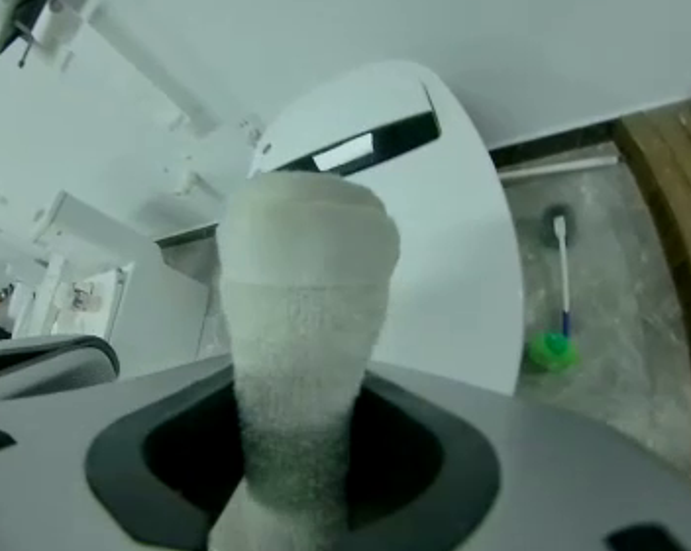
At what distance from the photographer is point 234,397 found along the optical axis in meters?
0.09

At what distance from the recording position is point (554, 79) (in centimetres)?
52.0

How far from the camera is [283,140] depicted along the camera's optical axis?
45.3 cm

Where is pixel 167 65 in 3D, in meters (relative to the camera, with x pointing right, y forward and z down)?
(-0.403, 0.494, -0.475)

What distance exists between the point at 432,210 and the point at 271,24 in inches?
18.86

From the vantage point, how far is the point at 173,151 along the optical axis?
779 millimetres

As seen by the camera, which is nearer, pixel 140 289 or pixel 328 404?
pixel 328 404

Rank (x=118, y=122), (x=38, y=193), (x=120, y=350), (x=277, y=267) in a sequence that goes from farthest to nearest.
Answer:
1. (x=38, y=193)
2. (x=120, y=350)
3. (x=118, y=122)
4. (x=277, y=267)

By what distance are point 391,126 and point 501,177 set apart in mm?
549

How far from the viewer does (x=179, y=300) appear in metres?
1.05

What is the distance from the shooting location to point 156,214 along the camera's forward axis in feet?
3.85

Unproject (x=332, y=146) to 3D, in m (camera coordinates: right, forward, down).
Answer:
(-0.015, 0.387, -0.180)

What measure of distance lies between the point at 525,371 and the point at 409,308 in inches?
19.44

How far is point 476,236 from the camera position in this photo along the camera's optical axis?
12.21 inches

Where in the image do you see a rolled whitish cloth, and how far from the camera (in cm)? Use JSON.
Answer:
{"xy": [303, 326], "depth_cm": 7.4}

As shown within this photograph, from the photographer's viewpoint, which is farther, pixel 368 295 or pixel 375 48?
pixel 375 48

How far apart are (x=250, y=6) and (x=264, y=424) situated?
63.9 centimetres

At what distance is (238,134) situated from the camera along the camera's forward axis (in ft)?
2.35
